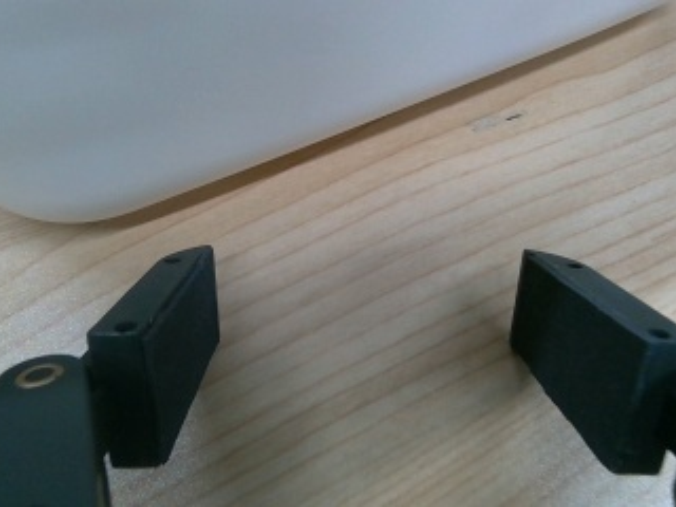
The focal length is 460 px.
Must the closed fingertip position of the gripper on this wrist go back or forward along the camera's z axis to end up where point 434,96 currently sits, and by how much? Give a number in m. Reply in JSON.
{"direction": "forward", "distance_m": 0.031}

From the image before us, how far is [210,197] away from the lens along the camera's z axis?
12.4 cm

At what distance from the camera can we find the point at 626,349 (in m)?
0.063

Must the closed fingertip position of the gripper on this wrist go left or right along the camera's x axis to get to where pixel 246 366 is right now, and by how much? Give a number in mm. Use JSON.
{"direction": "left", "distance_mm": 26}

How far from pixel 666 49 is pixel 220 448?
18.8cm

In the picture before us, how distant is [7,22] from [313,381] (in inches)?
3.30

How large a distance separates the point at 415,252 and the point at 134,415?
3.02 inches

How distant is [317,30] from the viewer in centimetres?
9.2

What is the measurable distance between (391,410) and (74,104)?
0.283 feet

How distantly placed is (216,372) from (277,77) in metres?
0.066

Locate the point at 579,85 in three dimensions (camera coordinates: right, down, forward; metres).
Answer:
(0.078, -0.054, 0.150)

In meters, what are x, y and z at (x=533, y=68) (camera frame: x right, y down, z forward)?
(0.064, -0.061, 0.153)

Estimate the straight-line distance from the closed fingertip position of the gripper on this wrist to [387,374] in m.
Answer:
0.023

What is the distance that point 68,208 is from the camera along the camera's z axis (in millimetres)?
102

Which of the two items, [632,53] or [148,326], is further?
[632,53]

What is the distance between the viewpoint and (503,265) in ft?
0.385

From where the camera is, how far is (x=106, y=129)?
87 millimetres

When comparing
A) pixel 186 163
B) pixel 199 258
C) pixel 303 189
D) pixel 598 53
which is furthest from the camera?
pixel 598 53

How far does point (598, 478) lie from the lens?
0.308 ft

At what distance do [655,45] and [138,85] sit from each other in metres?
0.171

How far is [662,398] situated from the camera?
62 mm

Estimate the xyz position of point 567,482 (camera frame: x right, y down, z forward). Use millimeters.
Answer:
(46, 46, 93)

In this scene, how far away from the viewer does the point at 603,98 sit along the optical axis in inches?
5.81

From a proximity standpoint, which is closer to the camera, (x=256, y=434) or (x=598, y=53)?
(x=256, y=434)

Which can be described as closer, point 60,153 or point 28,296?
point 60,153

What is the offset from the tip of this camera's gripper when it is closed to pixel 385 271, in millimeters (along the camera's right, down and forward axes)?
(6, -3, 1)

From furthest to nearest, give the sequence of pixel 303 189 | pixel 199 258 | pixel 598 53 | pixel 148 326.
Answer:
pixel 598 53
pixel 303 189
pixel 199 258
pixel 148 326
